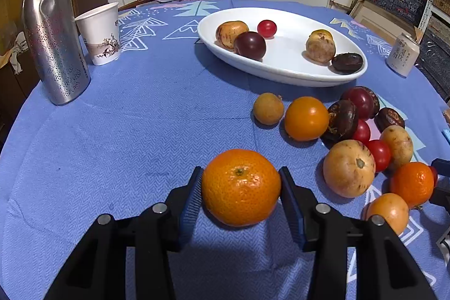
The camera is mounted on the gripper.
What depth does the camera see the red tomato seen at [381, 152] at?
13.4 cm.
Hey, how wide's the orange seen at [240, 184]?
4.4 cm.
